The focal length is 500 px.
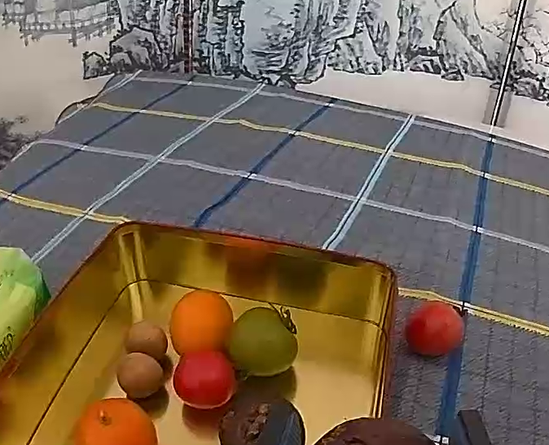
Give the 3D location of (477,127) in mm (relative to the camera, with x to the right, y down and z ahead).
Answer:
(255, -129, 602)

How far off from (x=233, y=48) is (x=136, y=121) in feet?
0.826

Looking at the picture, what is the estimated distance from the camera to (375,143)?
1.747ft

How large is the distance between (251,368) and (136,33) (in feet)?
2.222

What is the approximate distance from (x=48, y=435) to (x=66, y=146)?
0.373 metres

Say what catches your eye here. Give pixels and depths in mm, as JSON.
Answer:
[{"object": "gold tin", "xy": [37, 362], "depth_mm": 235}, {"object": "red fruit", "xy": [434, 329], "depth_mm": 269}]

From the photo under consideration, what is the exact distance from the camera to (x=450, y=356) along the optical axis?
281 mm

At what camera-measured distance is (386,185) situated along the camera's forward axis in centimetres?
45.5

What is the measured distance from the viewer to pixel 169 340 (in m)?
0.289

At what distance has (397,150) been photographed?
522 millimetres

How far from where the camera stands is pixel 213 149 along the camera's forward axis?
1.678 ft

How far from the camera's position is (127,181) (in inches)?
18.06

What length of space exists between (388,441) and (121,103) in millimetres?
621

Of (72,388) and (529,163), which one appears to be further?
(529,163)

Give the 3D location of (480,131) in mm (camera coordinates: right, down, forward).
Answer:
(254, -121, 588)

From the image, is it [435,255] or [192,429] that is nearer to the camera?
[192,429]

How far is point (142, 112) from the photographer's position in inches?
23.66
